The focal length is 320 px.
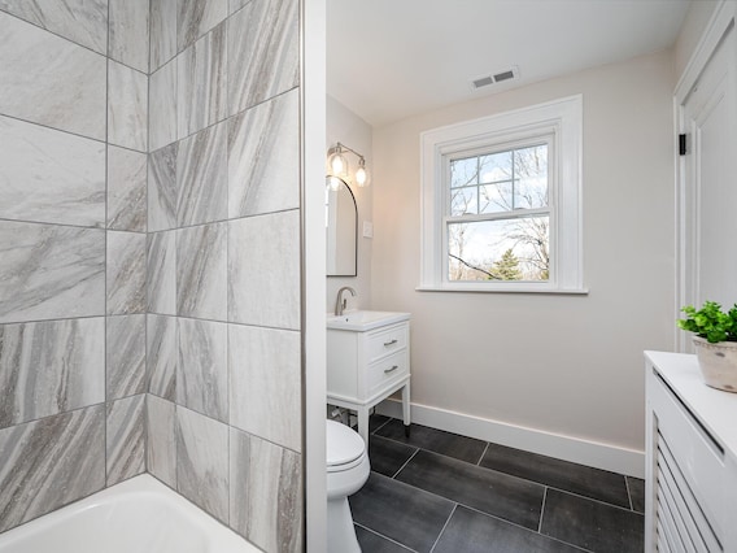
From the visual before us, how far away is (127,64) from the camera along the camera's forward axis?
1.19 metres

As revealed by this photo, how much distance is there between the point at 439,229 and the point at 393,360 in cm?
103

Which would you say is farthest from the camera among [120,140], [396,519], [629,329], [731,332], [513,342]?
[513,342]

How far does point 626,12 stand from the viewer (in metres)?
1.49

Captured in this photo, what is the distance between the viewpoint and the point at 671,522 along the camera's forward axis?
0.75 m

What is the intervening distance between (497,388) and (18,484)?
2228 millimetres

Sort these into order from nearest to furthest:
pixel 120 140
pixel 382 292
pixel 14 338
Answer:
1. pixel 14 338
2. pixel 120 140
3. pixel 382 292

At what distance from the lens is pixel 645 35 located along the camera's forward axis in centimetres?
161

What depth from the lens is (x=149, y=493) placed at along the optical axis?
1118mm

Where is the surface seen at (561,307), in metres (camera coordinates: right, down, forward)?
(1.21, 0.19, 1.97)

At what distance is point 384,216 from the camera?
263cm

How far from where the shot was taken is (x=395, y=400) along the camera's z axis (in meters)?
2.53

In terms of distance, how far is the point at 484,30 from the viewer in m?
1.65

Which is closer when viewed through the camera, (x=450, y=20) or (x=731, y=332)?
(x=731, y=332)

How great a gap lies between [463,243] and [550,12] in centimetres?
136

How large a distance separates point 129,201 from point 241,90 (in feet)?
2.00

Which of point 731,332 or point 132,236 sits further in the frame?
point 132,236

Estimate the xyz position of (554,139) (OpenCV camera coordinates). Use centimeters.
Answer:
(123, -89, 206)

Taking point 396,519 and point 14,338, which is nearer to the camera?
point 14,338

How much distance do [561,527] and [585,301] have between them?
1181mm

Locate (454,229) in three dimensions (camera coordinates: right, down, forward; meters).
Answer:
(0.67, -0.36, 2.44)

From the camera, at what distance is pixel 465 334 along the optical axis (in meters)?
2.29

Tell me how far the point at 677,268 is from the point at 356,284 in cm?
195
